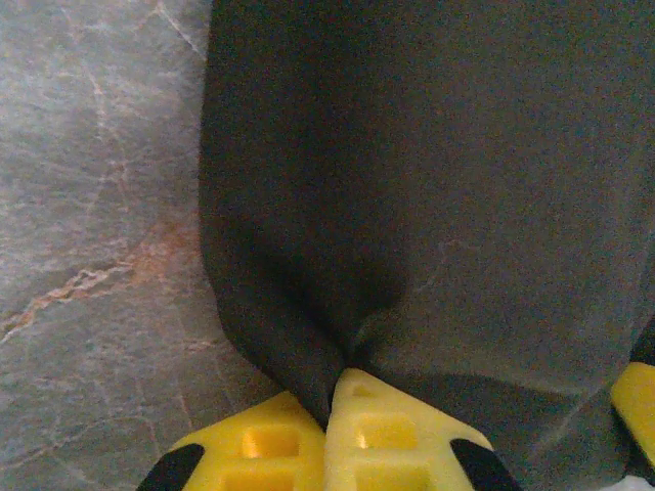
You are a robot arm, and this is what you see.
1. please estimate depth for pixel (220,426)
6.9 centimeters
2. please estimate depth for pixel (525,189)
11.3 centimeters
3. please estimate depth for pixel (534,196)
11.5 centimeters
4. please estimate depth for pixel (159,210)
7.7 centimeters
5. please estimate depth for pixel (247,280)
8.2 centimeters
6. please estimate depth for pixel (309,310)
8.8 centimeters
